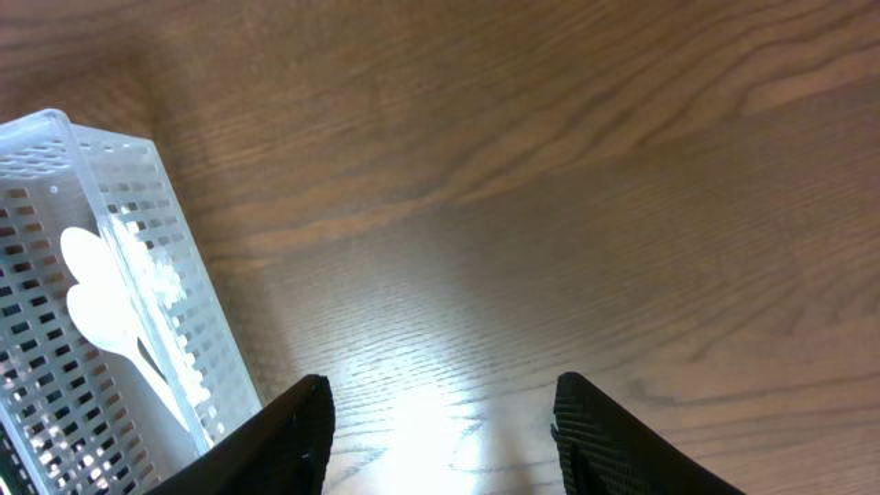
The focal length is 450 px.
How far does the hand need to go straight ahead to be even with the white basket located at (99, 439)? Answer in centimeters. 17
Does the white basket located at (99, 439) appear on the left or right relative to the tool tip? left
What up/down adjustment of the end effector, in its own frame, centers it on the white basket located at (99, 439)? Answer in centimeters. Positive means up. -21
